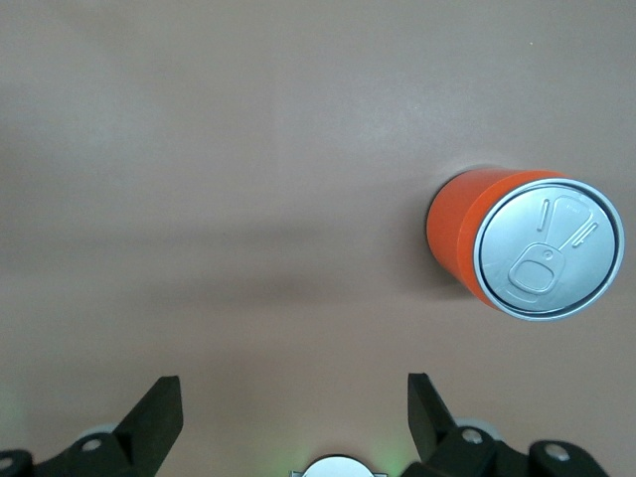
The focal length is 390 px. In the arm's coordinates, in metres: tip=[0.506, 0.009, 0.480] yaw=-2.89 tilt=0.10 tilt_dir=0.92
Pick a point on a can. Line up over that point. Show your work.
Can: pixel (531, 238)
Where the gripper would land: (333, 224)
Gap right in the picture ≈ 0.228 m
Gap up in the picture ≈ 0.011 m (measured in the arm's xy plane; from this camera angle, the point appears below the landing spot)
Picture right, in the arm's axes = (cos(yaw), sin(yaw)) = (cos(-2.89), sin(-2.89)) = (-0.969, -0.249)
Picture up, in the arm's axes = (-sin(yaw), cos(yaw)) = (0.249, -0.969)
Move = gap right × picture right + gap up × picture up = 0.228 × (-0.969, -0.249) + 0.011 × (0.249, -0.969) = (-0.218, -0.067) m
New position = tip + move = (0.506, 0.009) + (-0.218, -0.067) = (0.288, -0.058) m
Distance to move = √((-0.218)² + (-0.067)²) = 0.228 m
Lined up before moving (within 0.02 m)? 0.228 ≥ 0.02, so no
